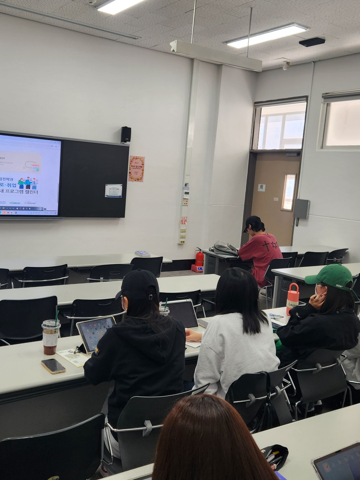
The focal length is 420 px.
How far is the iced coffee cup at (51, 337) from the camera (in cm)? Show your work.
Edge pixels: (51, 319), (51, 355)
Real span ≈ 18.0 cm
Span in the image = 355 - 319 = 36 px
Distance from the camera = focal length × real span / span in the image = 420 × 18.0 / 36 = 210.0 cm
